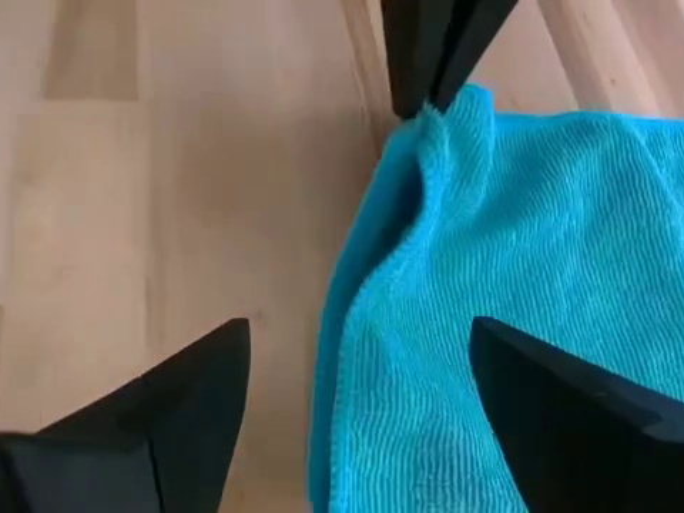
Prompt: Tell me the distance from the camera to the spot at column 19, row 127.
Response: ~143 mm

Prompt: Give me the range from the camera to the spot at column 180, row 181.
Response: ~150 mm

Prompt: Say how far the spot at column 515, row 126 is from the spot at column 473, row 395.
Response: ~109 mm

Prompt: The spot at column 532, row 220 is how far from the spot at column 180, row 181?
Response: ~125 mm

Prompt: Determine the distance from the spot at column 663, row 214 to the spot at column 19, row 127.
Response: ~232 mm

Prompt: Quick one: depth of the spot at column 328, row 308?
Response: ~147 mm

